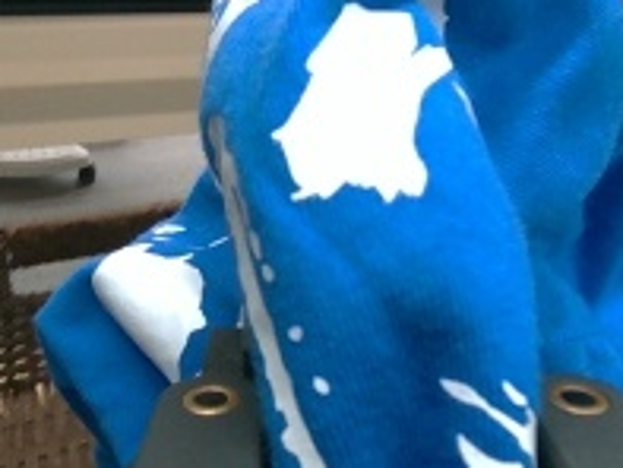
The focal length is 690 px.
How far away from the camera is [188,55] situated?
143.8 centimetres

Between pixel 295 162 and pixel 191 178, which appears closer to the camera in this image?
pixel 295 162

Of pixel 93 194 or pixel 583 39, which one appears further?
pixel 93 194

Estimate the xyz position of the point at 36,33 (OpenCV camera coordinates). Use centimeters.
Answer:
(-52.3, -38.1, 128.9)

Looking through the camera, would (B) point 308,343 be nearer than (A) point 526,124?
Yes

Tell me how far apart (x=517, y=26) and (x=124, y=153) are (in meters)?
2.09

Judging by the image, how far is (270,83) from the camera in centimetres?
7.6

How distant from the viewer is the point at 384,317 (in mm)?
71

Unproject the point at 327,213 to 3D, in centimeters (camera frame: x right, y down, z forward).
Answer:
(0.2, -0.2, 7.4)

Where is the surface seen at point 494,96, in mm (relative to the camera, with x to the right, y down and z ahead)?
(25, -19, 94)

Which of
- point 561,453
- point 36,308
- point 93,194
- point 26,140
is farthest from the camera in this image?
point 93,194

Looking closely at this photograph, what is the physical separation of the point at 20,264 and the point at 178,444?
1.122ft

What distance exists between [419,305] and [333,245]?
11 millimetres

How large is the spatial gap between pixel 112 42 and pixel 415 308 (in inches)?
55.34

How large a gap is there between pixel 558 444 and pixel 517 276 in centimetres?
1.7

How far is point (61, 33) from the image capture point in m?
1.31

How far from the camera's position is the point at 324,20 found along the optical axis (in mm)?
79

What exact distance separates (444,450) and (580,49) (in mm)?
57

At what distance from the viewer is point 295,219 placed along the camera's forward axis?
2.90 inches

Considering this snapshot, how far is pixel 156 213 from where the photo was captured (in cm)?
40.0

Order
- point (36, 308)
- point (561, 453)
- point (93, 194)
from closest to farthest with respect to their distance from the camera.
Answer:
point (561, 453)
point (36, 308)
point (93, 194)

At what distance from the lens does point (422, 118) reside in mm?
76

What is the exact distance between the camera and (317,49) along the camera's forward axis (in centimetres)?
7.9
